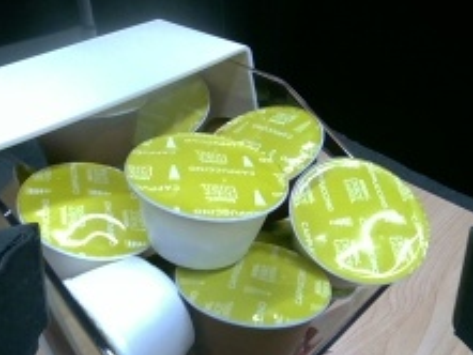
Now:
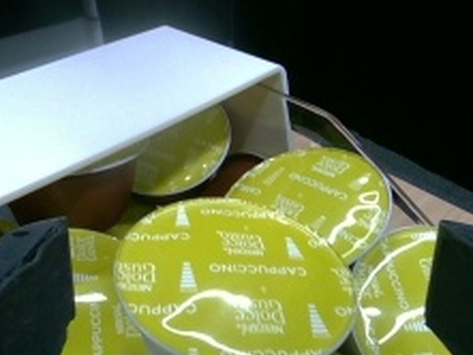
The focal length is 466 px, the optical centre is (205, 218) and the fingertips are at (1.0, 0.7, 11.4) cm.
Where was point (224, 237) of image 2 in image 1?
[200, 153]
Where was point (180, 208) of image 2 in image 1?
[170, 137]
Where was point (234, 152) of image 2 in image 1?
[214, 117]
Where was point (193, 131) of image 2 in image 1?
[181, 99]
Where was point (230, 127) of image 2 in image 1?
[209, 96]
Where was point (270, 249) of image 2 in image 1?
[231, 161]
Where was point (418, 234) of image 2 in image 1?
[343, 162]
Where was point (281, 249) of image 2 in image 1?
[239, 161]
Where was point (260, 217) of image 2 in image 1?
[226, 144]
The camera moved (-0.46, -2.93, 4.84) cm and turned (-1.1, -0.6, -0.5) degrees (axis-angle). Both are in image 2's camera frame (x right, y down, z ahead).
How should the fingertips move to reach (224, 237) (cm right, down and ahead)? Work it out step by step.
In image 1: (200, 153)
Lens distortion: small
Without the rotation = (200, 153) rotated by (1.1, 0.6, 0.5) degrees = (205, 144)
Shift in y = 144 - 237 = -93 px
Pixels from centre = 144 - 218 = -74 px
Depth = (focal length * move down - pixels from centre * move ahead) / shift = (466 * (-2.93) - (-74) * 4.84) / (-93) = (-1365.38 - (-358.16)) / (-93) = -1007.22 / (-93) = 10.8 cm
Right of the camera = (x - centre x) * depth / focal length = (224 - 205) * 10.8 / 466 = 0.4 cm
Down from the camera = (y - centre y) * depth / focal length = (237 - 218) * 10.8 / 466 = 0.4 cm
From the fingertips = (right, down, depth) - fingertips = (0.4, 0.4, 10.8) - (1.0, 0.7, 11.4) = (-0.6, -0.3, -0.6) cm
If I closed now, would that point be between the fingertips? yes
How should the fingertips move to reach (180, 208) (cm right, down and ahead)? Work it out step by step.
In image 1: (170, 137)
Lens distortion: small
Without the rotation = (170, 137) rotated by (1.1, 0.6, 0.5) degrees = (176, 128)
Shift in y = 128 - 208 = -80 px
Pixels from centre = 128 - 218 = -90 px
Depth = (focal length * move down - pixels from centre * move ahead) / shift = (466 * (-2.93) - (-90) * 4.84) / (-80) = (-1365.38 - (-435.6)) / (-80) = -929.78 / (-80) = 11.6 cm
Right of the camera = (x - centre x) * depth / focal length = (180 - 205) * 11.6 / 466 = -0.6 cm
Down from the camera = (y - centre y) * depth / focal length = (208 - 218) * 11.6 / 466 = -0.2 cm
From the fingertips = (right, down, depth) - fingertips = (-0.6, -0.2, 11.6) - (1.0, 0.7, 11.4) = (-1.6, -0.9, 0.2) cm
If I closed now, would that point be between the fingertips? maybe
